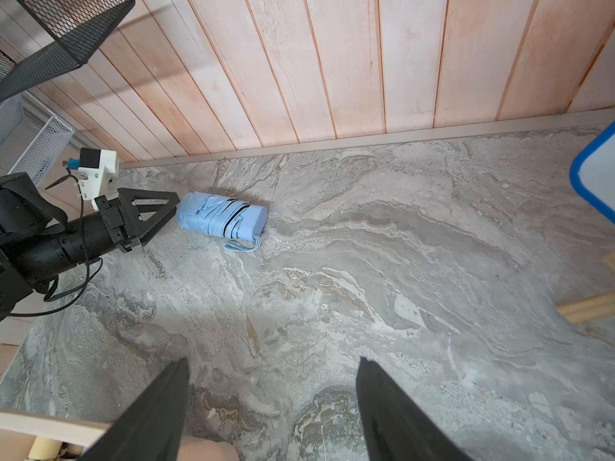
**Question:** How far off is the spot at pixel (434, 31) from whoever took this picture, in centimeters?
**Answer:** Around 30.2 centimeters.

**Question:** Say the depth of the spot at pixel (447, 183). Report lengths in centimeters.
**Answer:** Depth: 34.3 centimeters.

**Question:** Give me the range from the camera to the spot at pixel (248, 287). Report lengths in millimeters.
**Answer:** Its depth is about 361 millimeters.

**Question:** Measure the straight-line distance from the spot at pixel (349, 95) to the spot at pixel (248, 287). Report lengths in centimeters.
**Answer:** It's about 29.9 centimeters.

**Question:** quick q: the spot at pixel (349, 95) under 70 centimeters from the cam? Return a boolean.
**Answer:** True

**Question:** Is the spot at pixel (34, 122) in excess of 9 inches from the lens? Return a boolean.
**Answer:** True

